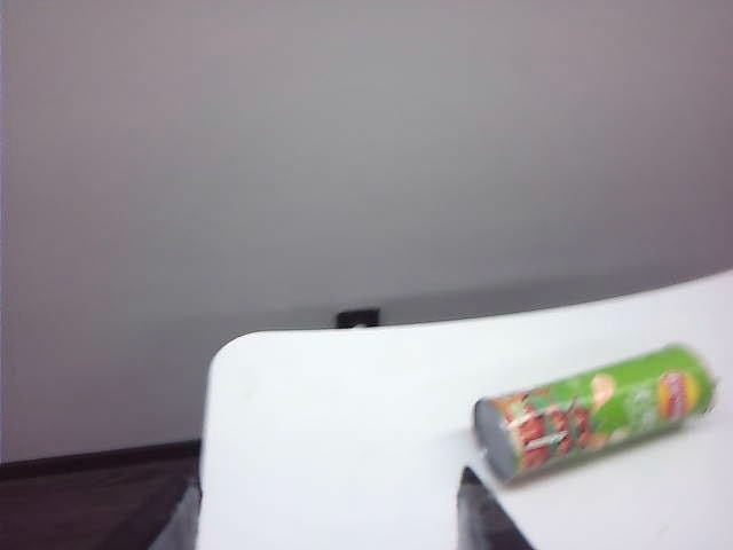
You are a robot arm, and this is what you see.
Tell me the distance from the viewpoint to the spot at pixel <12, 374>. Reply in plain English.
0.995 m from the camera.
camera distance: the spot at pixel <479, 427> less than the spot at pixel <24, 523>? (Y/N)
Y
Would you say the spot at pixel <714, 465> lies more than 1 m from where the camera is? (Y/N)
N
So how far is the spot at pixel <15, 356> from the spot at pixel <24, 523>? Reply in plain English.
I get 0.397 m.
